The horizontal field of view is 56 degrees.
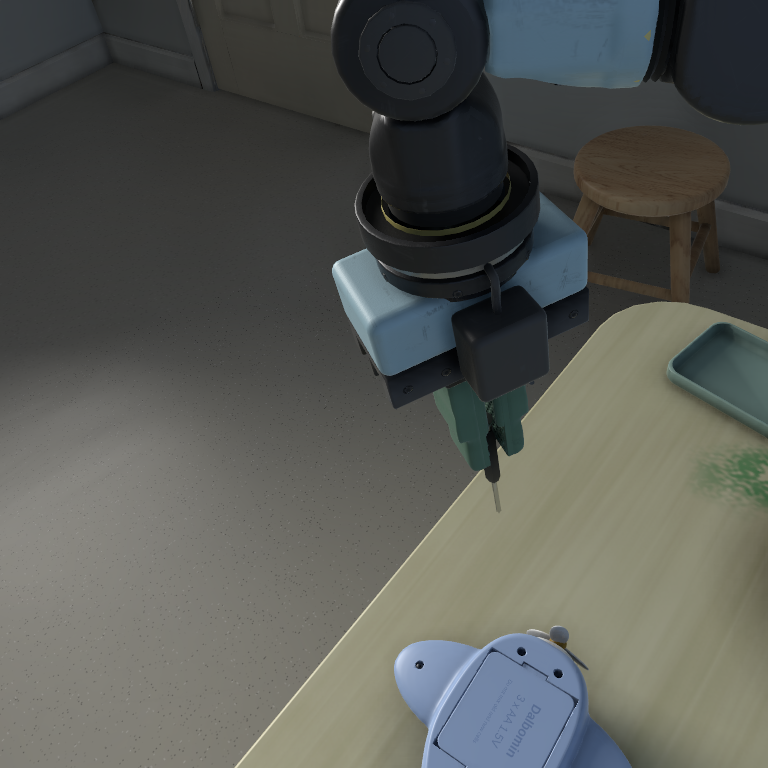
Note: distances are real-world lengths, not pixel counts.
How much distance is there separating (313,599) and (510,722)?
756 millimetres

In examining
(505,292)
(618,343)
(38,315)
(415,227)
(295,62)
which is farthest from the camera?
(295,62)

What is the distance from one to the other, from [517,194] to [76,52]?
271.8cm

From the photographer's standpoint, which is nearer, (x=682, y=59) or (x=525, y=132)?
(x=682, y=59)

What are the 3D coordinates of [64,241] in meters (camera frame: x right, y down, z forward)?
(-0.816, -0.364, 1.852)

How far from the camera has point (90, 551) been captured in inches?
47.30

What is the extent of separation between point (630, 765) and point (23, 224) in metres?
2.001

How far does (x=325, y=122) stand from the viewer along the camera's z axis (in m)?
2.124

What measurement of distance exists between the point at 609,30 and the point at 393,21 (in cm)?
6.0

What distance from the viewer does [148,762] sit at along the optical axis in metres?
0.964

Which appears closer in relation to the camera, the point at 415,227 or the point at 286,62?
the point at 415,227

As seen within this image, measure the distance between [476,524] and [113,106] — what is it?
90.88 inches

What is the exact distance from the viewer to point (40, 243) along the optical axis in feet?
6.098

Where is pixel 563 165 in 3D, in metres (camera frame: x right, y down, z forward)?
(0.413, -0.502, 1.668)

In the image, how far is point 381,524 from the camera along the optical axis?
117.2 centimetres

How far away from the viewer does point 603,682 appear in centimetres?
43.7

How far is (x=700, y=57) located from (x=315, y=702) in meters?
0.402

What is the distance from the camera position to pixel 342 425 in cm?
132.4

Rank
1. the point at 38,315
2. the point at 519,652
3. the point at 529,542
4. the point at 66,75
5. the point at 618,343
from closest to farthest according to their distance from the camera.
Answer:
the point at 519,652 < the point at 529,542 < the point at 618,343 < the point at 38,315 < the point at 66,75

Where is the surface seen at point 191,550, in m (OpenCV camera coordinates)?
(-0.313, 0.271, 1.180)

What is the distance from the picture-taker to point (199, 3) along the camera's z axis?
7.032ft

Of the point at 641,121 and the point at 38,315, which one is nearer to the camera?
the point at 641,121

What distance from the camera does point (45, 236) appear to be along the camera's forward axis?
1879 millimetres
